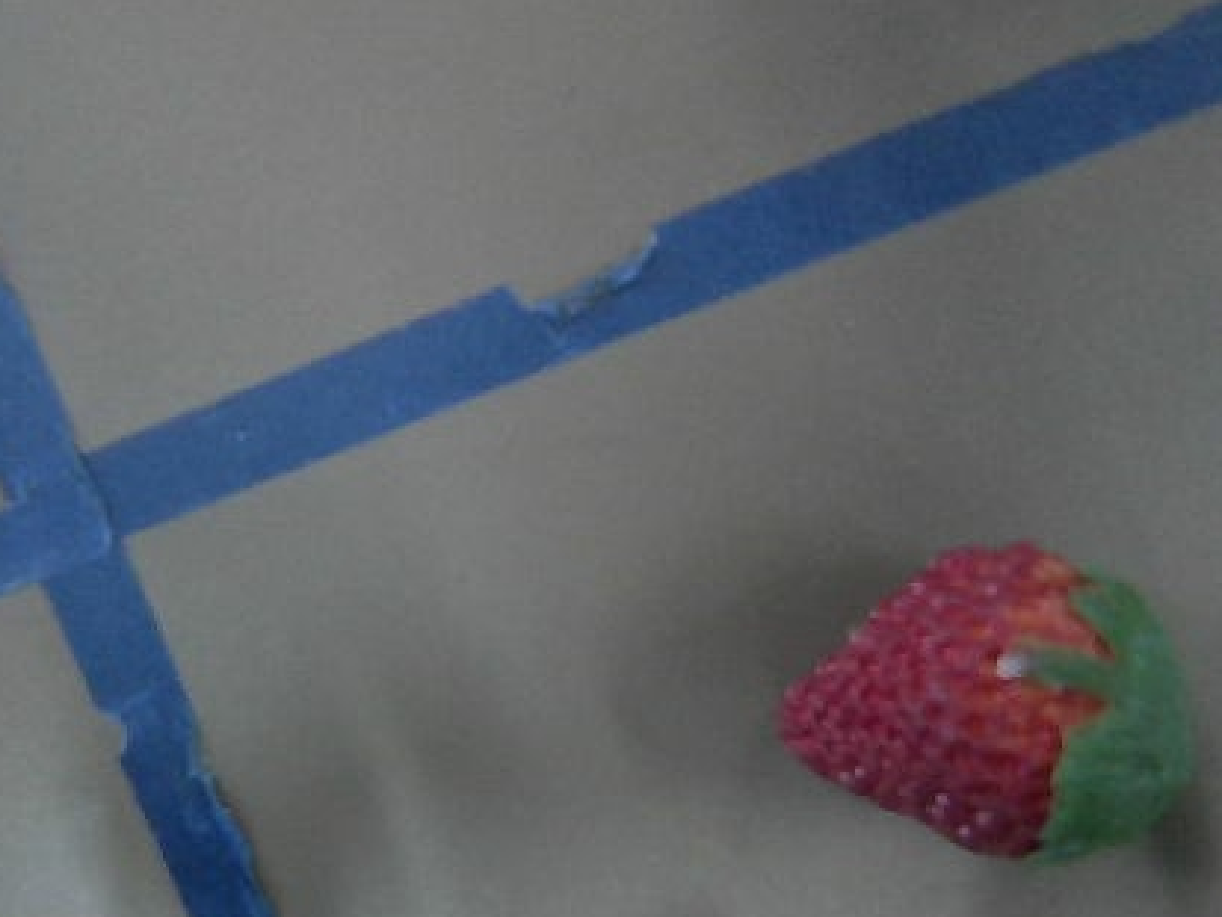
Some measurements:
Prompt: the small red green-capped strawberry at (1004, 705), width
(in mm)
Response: 33

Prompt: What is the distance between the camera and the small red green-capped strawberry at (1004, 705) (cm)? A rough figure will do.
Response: 13

